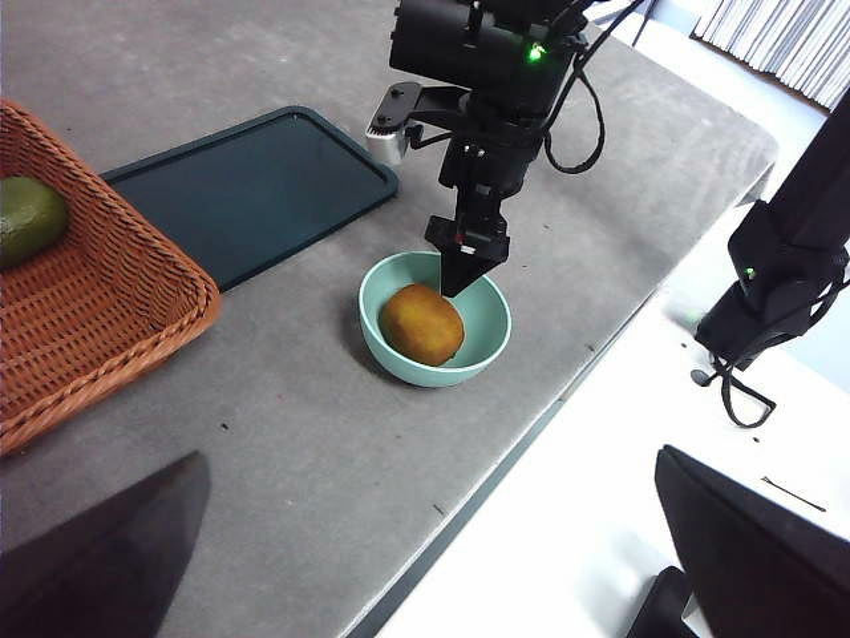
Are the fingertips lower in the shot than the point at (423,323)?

Yes.

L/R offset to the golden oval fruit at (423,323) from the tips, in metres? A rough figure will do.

0.01 m to the left.

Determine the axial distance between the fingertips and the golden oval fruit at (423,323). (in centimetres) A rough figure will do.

Roughly 32 cm.

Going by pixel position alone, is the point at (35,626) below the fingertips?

Yes.

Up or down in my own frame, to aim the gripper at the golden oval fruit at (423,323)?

Down.

